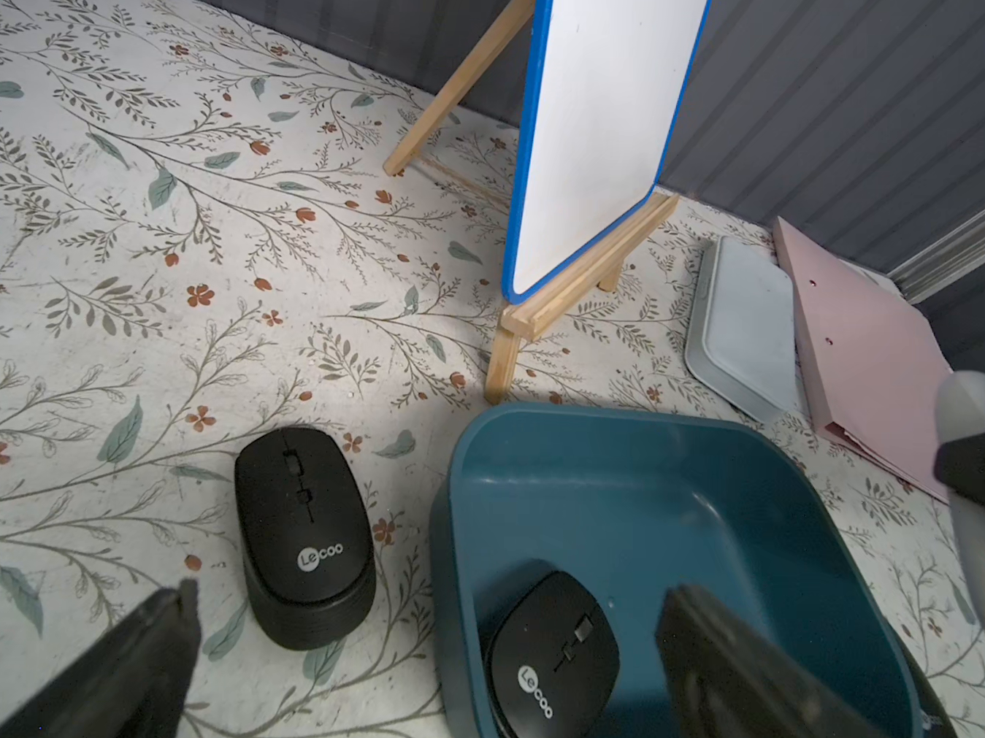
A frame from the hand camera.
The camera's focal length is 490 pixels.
How far forward is the black mouse at (308, 544), measured from the fingertips along where the gripper points? Answer in centimetres. Tell me briefly.
Answer: 9.5 centimetres forward.
What side-to-side motion aligns the claw with the black mouse at (308, 544)? Answer in centimetres. Tell me briefly.
Answer: Probably 5.1 centimetres to the left.
